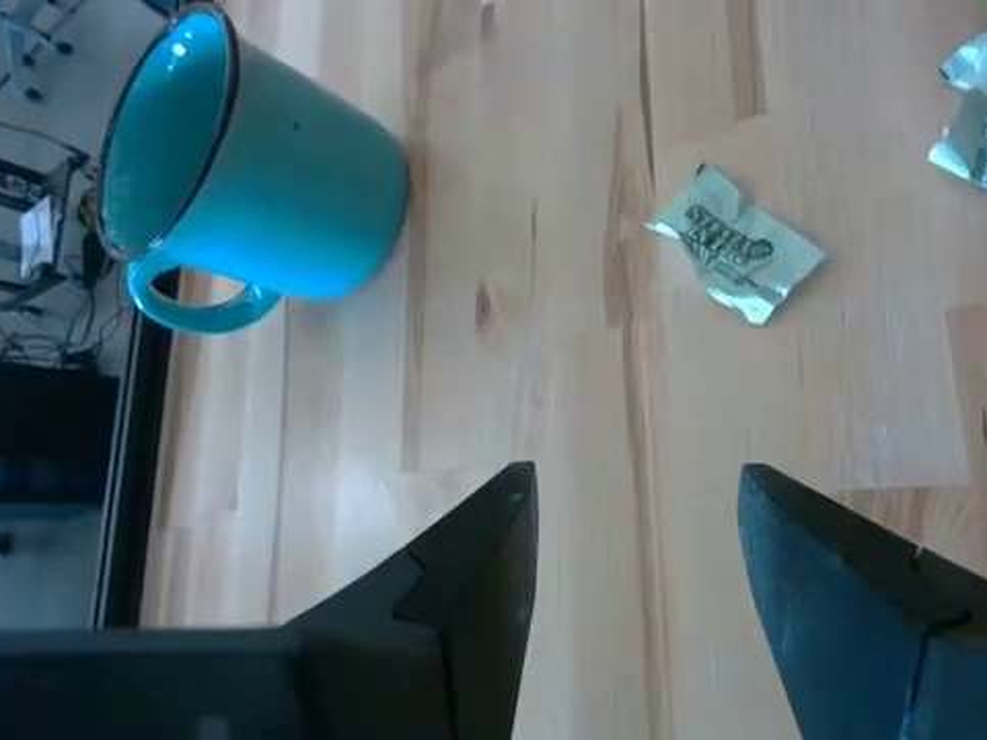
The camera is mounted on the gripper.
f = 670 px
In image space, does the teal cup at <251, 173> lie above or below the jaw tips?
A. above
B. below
A
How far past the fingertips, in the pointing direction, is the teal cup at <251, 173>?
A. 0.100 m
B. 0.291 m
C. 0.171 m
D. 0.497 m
C
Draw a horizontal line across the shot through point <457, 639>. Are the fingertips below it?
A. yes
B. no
B
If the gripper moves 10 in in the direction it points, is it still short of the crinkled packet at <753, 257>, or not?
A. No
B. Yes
A
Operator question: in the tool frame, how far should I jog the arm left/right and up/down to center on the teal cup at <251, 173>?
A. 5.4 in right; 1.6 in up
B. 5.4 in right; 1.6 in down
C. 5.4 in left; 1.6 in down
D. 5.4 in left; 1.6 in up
D
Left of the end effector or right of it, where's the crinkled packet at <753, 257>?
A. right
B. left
A
